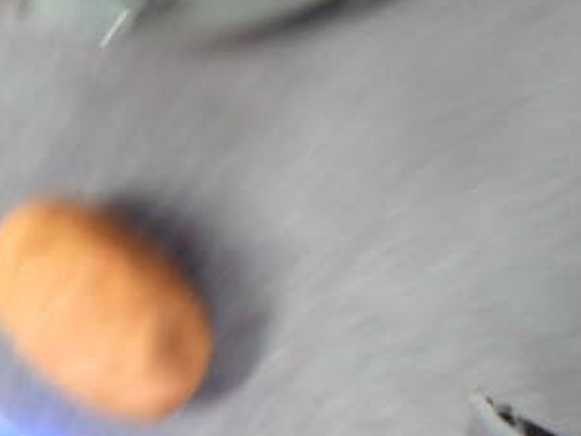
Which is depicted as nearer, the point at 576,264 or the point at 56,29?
the point at 576,264

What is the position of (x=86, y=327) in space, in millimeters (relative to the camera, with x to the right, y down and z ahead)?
(-67, 36, 278)

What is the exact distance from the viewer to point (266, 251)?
1.023 ft

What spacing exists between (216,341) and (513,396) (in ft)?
0.332

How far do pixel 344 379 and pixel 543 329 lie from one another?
0.212ft

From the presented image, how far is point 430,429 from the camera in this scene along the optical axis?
282 millimetres

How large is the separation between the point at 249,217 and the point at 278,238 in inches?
0.55

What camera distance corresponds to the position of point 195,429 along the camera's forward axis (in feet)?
1.003

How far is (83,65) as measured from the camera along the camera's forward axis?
0.353 metres

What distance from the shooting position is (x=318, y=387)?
0.296m

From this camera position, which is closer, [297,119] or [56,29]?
[297,119]

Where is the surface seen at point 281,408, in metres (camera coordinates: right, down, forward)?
(-0.003, 0.066, 0.298)

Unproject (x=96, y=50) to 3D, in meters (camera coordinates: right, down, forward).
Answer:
(-0.080, -0.070, 0.353)

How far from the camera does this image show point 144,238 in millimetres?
328

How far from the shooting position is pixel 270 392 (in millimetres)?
300

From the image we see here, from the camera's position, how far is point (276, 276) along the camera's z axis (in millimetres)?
309

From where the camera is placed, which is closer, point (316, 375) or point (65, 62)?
point (316, 375)

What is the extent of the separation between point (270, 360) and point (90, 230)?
78 millimetres

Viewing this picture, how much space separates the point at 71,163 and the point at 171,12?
0.296 ft

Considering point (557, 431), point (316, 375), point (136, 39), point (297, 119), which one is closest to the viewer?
point (557, 431)

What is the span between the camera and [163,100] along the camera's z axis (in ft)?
1.109

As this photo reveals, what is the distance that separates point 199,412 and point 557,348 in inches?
4.77

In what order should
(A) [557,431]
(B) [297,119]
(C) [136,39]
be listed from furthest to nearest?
(C) [136,39], (B) [297,119], (A) [557,431]
